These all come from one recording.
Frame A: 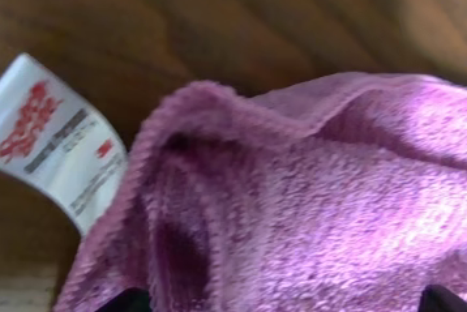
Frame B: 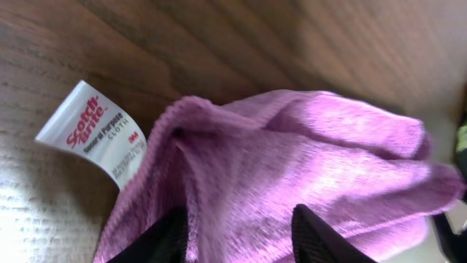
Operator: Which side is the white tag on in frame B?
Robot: left
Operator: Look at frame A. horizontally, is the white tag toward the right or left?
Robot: left
